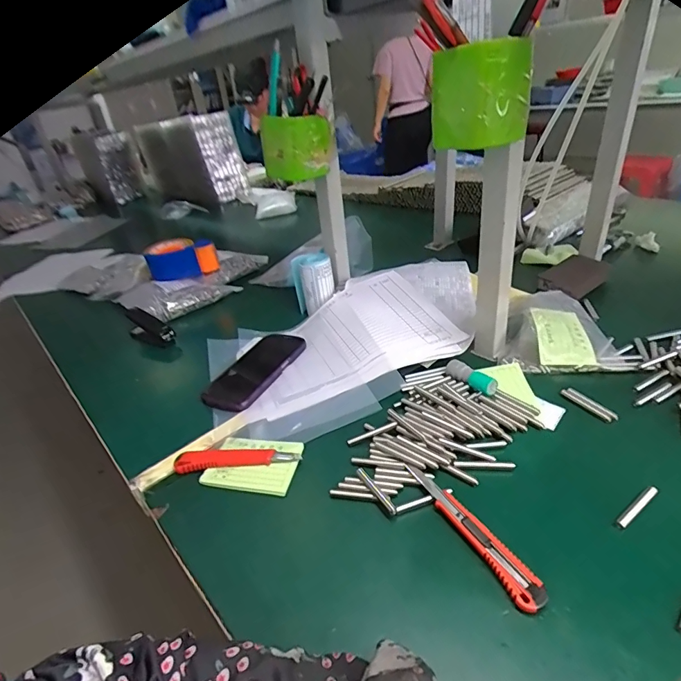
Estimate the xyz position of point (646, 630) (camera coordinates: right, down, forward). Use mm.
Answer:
(214, 202, 303)

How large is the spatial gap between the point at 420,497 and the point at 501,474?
0.287ft

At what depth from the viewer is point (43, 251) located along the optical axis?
1.533m

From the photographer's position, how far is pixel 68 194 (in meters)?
2.106

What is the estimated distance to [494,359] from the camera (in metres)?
0.587

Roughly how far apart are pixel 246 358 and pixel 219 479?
221 mm

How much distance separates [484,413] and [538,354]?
13.0 cm

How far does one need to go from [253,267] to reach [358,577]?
0.763 m

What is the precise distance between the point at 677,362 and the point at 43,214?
231.3cm

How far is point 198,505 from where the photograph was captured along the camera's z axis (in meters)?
0.443

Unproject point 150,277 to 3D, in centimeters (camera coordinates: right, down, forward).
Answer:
(-41.5, -13.8, 92.9)

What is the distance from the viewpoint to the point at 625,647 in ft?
0.971

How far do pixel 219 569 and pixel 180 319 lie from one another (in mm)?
548

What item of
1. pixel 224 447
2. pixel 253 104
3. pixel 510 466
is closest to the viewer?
pixel 510 466

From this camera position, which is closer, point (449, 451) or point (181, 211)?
point (449, 451)

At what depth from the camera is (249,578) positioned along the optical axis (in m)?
0.388

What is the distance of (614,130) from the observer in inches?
25.60

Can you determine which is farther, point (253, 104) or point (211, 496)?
point (253, 104)

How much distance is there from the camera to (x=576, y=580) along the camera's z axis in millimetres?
334

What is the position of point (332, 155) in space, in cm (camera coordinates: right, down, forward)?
(-1.3, -27.9, 64.2)

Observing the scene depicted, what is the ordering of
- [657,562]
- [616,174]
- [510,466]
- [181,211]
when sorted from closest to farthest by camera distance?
[657,562] → [510,466] → [616,174] → [181,211]

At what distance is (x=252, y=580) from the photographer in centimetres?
38.6
